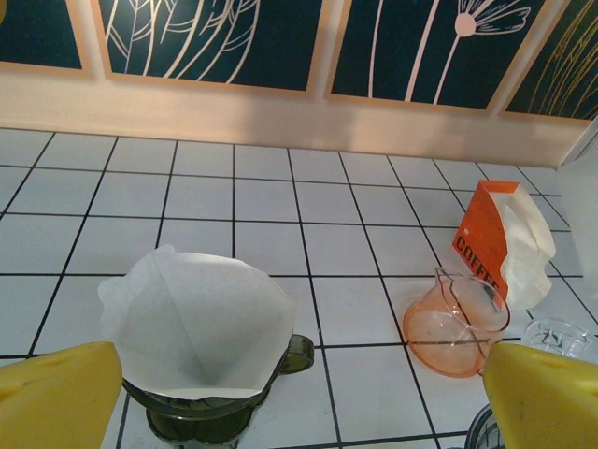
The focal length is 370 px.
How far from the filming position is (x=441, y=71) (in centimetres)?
63.3

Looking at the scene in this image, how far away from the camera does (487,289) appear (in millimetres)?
511

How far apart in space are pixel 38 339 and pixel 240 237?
0.255m

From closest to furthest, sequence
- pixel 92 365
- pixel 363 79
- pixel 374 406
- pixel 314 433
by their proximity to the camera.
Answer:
pixel 92 365
pixel 314 433
pixel 374 406
pixel 363 79

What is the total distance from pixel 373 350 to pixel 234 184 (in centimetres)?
32.9

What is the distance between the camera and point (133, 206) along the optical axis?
0.526m

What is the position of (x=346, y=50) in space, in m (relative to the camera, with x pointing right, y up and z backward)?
(0.078, 0.280, -0.588)

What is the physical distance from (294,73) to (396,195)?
26.8 cm

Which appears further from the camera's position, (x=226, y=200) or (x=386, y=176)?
(x=386, y=176)

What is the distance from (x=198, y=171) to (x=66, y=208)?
0.196 meters

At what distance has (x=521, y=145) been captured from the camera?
30.26 inches

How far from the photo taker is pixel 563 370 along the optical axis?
0.074 meters

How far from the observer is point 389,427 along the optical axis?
0.367m

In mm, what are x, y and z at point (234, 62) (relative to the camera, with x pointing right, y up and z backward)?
(-99, 258, -578)

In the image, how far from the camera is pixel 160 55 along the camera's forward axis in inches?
21.94

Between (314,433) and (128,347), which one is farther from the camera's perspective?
(314,433)

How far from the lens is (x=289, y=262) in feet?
1.640
